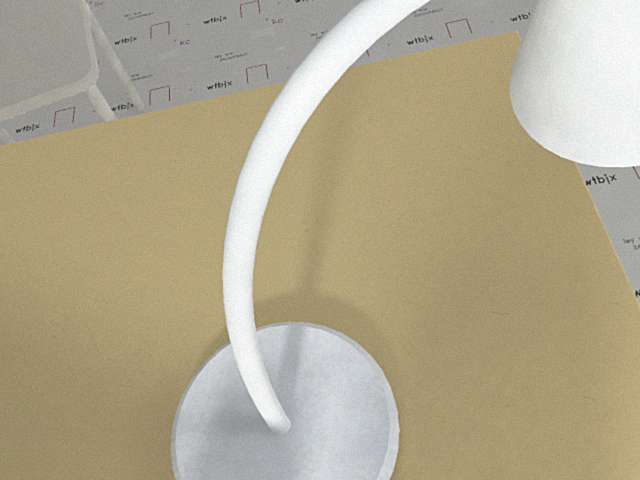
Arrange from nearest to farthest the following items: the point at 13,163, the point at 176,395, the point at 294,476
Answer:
the point at 294,476, the point at 176,395, the point at 13,163

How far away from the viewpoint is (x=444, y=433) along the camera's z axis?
0.422m

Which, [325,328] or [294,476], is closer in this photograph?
[294,476]

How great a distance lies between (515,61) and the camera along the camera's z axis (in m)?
0.319

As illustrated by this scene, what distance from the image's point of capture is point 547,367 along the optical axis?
43.3 cm

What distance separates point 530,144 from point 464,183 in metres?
0.064

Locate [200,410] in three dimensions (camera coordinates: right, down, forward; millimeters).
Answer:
(-79, 113, 440)

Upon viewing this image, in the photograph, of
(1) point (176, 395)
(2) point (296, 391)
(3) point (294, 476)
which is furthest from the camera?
(1) point (176, 395)

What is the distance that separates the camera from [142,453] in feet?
1.475

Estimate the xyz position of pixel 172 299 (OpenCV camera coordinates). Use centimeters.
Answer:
(-11.4, 4.6, 51.1)

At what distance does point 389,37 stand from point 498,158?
4.913 feet

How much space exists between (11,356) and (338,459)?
27.2cm

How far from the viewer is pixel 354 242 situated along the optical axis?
1.673ft

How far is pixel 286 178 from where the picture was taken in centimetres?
55.5

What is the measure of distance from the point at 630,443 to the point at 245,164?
0.309 meters

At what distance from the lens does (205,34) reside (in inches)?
81.86

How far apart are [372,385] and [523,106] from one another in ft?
0.676

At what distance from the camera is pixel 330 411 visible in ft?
1.391

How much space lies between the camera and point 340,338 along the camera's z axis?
450mm

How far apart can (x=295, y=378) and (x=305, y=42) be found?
1685mm

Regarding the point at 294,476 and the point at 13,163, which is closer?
the point at 294,476

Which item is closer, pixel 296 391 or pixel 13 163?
pixel 296 391

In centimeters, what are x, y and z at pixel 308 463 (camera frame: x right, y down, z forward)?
(-0.7, 13.8, 40.9)
